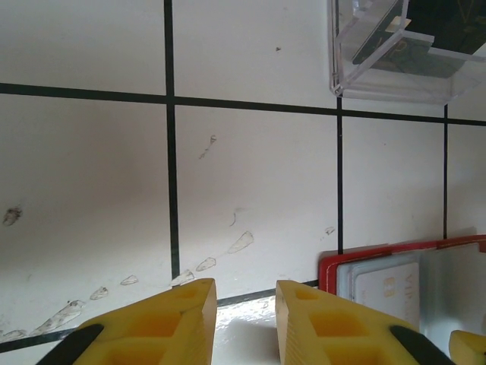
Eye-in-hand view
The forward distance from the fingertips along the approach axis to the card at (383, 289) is 0.068 m.
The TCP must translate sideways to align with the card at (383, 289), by 0.086 m to the right.
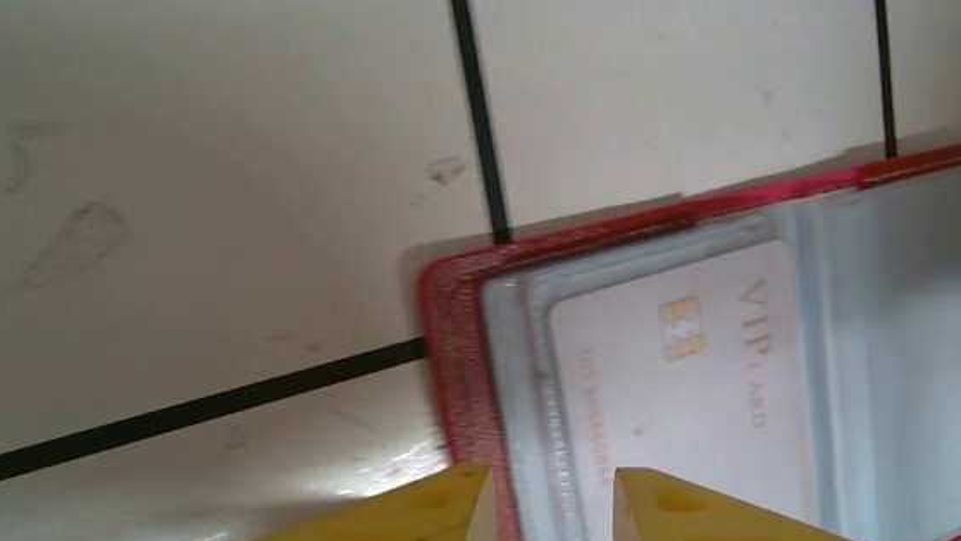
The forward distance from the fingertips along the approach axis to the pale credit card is 0.040 m.
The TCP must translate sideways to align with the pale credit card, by 0.026 m to the right.
